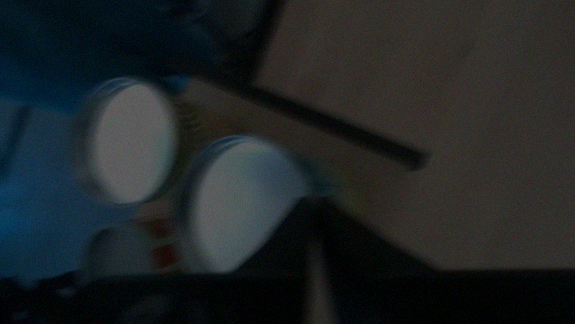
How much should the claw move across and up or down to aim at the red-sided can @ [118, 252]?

left: 13.2 cm / down: 7.9 cm

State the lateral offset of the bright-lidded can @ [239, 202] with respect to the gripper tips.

left: 3.2 cm

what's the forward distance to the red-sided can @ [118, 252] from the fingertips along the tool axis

7.6 cm

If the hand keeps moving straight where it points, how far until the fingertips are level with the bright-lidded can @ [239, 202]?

2.0 cm

